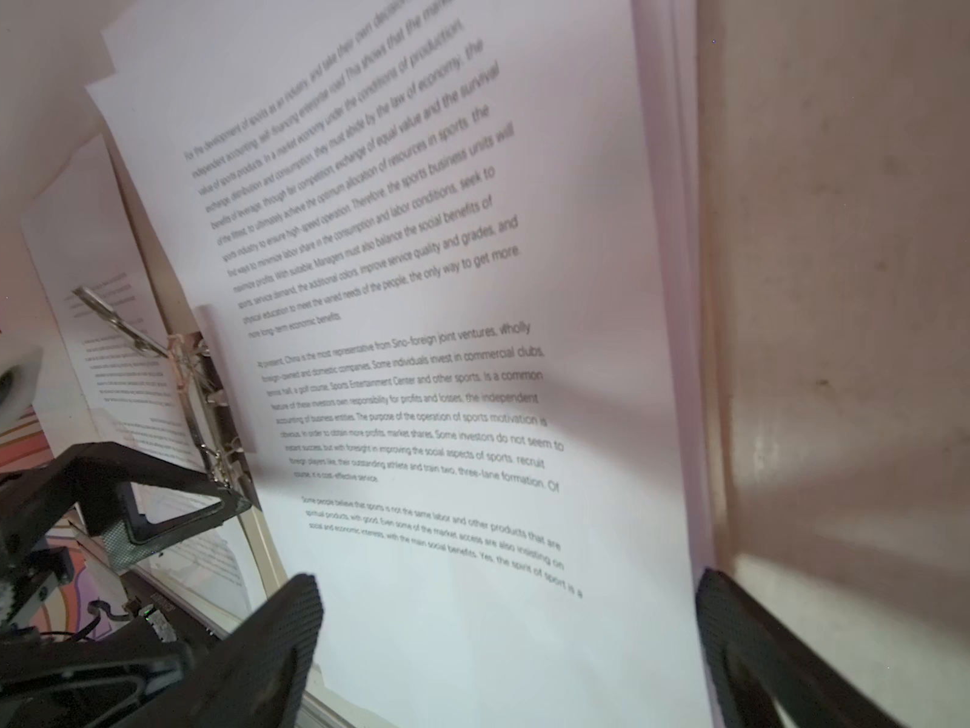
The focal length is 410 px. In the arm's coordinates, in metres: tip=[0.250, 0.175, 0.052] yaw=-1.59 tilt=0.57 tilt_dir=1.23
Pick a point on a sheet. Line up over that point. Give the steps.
Sheet: pixel (74, 223)
Where the gripper would land: (566, 503)
Offset right in the image ~ -0.342 m
Offset up in the image ~ 0.080 m
Image right, in the arm's axes = (cos(yaw), sin(yaw)) = (cos(-1.59), sin(-1.59)) = (-0.019, -1.000)
Image up, in the arm's axes = (-sin(yaw), cos(yaw)) = (1.000, -0.019)
Move = offset right * image right + offset up * image up = -0.342 * (-0.019, -1.000) + 0.080 * (1.000, -0.019) = (0.086, 0.340) m
New position = tip + move = (0.250, 0.175) + (0.086, 0.340) = (0.336, 0.515) m
Length of the move = sqrt(0.086**2 + 0.340**2) = 0.351 m
Lined up already (within 0.02 m)? 0.351 >= 0.02, so no
